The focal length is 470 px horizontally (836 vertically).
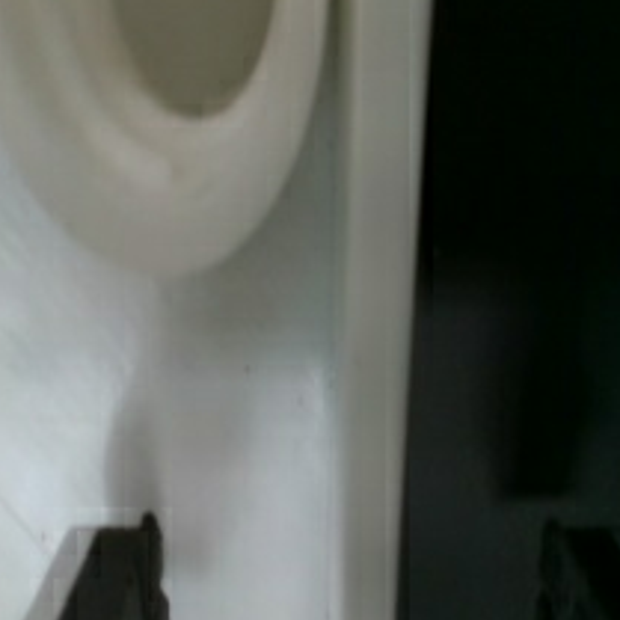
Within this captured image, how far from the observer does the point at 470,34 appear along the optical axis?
7.9 cm

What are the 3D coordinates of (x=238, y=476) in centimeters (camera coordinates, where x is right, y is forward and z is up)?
(-1.5, 10.0, -2.0)

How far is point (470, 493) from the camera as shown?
0.101 meters

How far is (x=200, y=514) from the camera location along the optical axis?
10.2 cm

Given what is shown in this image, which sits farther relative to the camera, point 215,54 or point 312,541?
point 312,541

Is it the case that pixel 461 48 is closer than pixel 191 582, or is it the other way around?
pixel 461 48

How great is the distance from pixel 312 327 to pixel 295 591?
0.037 meters

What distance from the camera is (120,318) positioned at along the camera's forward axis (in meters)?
0.091

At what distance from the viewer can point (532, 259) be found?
0.291ft

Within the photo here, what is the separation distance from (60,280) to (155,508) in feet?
0.107

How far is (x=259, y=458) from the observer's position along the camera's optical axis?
0.324ft

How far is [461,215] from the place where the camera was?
8.7 cm

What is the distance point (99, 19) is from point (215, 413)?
4.5 cm

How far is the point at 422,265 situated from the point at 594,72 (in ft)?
0.113

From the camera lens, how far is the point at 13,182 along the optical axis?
0.085 m

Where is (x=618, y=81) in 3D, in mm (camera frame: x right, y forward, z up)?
(54, 81, 22)

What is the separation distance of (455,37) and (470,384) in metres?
0.039

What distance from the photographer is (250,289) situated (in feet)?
0.295

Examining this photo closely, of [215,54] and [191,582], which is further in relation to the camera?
[191,582]

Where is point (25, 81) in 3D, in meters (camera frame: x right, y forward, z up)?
(-0.043, 0.071, 0.019)

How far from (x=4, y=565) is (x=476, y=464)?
4.08 inches
